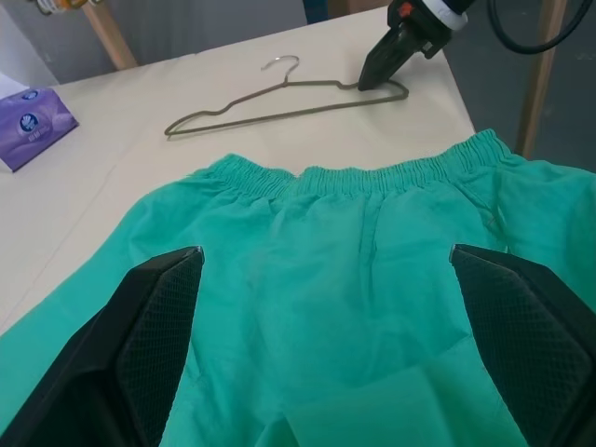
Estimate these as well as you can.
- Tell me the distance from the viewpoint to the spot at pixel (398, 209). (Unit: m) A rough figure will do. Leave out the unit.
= 0.23
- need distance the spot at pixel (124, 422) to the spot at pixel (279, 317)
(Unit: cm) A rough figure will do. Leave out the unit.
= 14
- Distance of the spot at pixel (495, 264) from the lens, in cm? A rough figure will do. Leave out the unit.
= 8
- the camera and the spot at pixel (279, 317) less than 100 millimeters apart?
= no
